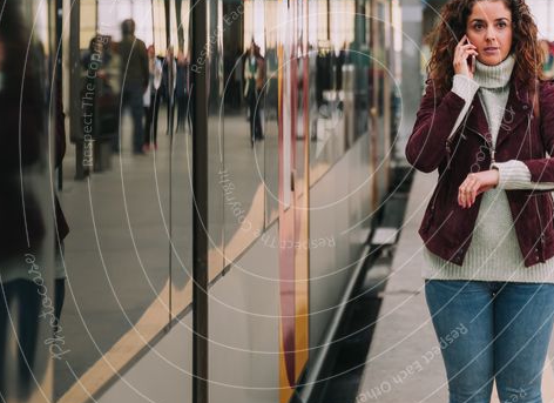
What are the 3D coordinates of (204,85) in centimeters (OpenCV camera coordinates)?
(-18, -29, 341)

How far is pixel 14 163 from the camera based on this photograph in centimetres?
212

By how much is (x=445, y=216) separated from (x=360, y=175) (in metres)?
7.04

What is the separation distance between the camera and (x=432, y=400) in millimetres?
5900

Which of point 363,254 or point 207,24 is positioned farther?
point 363,254

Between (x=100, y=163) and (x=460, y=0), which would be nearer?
(x=100, y=163)

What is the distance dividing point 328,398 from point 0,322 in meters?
4.49

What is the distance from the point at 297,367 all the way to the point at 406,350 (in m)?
1.28

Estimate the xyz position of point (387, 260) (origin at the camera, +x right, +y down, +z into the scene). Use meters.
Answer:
(0.85, 0.45, 10.67)

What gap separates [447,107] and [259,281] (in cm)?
139

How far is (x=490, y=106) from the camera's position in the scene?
3.40 m

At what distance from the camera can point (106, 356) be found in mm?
2574

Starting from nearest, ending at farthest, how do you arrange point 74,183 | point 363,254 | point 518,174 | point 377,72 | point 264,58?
point 74,183
point 518,174
point 264,58
point 363,254
point 377,72

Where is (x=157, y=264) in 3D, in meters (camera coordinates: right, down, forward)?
(-0.25, 0.13, 2.88)

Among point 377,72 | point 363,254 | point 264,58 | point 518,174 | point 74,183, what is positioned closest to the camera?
point 74,183

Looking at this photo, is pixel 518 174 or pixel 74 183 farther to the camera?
pixel 518 174

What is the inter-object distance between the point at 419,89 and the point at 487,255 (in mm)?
13976

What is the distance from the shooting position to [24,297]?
217cm

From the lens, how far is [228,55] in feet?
12.4

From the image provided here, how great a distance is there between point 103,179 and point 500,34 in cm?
125

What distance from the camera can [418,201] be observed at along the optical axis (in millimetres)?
14666

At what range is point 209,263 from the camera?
3.42 m

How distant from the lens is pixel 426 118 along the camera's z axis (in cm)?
337
